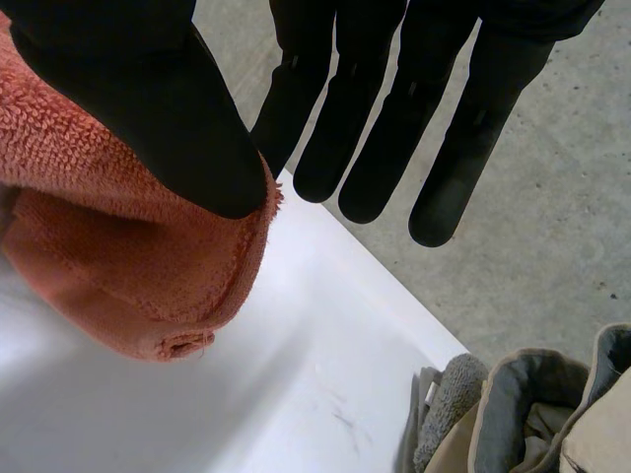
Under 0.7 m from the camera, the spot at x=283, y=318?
yes

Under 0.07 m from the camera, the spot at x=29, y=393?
no

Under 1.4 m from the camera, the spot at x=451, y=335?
yes

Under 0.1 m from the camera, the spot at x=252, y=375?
no

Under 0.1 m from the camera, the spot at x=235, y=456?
no

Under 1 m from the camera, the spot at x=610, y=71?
yes

